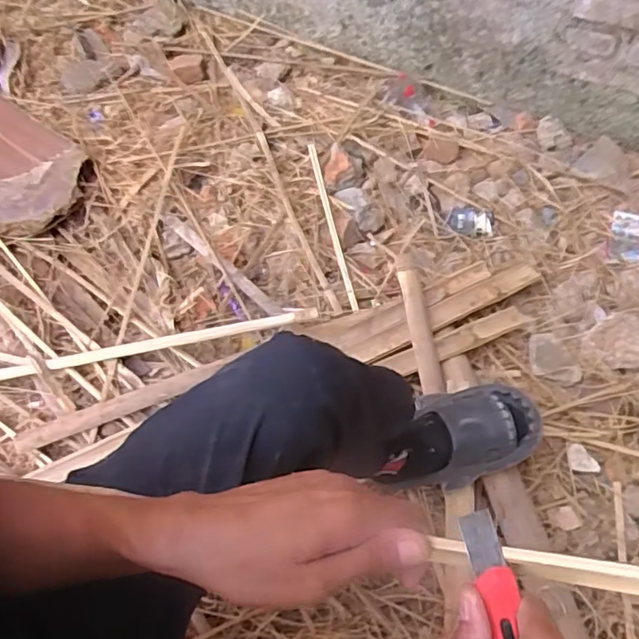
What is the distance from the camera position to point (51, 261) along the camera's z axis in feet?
3.525

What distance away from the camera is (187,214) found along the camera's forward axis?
45.33 inches

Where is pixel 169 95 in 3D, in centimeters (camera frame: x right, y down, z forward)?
(-33.2, -49.5, 127.8)

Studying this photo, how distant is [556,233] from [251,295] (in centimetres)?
63.6

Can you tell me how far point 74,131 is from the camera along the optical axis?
1.206 m

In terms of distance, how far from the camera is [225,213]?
1159mm

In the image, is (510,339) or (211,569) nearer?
(211,569)

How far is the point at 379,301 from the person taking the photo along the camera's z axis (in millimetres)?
1090

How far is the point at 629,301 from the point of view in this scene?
1.109 m

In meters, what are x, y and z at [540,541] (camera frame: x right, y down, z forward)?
(0.348, 0.350, 0.905)

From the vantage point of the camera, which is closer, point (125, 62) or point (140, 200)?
point (140, 200)

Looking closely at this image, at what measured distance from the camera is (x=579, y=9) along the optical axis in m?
1.108

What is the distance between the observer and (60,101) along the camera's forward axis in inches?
49.15

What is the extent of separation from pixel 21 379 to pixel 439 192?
2.894 feet

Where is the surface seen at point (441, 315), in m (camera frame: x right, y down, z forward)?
(0.224, -0.007, 1.052)

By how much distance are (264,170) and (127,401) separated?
0.533 meters

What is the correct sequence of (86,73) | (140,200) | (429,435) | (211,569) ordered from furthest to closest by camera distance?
(86,73), (140,200), (429,435), (211,569)

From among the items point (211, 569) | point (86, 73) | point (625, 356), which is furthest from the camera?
point (86, 73)

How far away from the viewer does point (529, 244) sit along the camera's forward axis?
115.8cm

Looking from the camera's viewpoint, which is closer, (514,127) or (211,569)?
(211,569)

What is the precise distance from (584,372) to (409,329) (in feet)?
1.058

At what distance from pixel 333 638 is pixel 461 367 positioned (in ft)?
1.602

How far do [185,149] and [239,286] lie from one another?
0.349 metres
